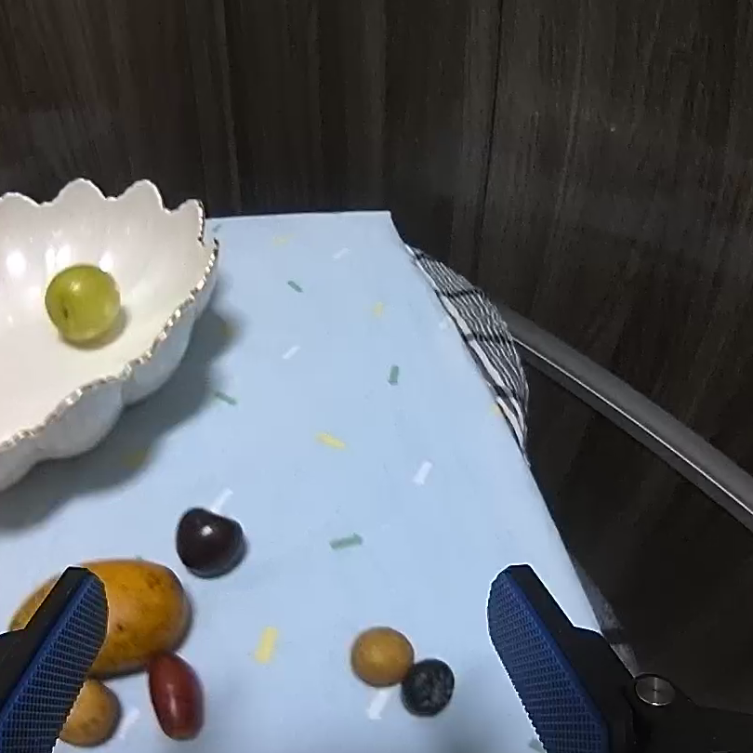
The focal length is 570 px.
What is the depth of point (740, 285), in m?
0.259
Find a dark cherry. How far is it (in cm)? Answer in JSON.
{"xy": [207, 541], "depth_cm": 22.7}
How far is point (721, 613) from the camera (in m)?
0.354
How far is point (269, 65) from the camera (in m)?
0.533
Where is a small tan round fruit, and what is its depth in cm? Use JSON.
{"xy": [378, 654], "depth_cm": 18.9}
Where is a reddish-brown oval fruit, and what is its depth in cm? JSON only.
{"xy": [177, 701], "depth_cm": 18.4}
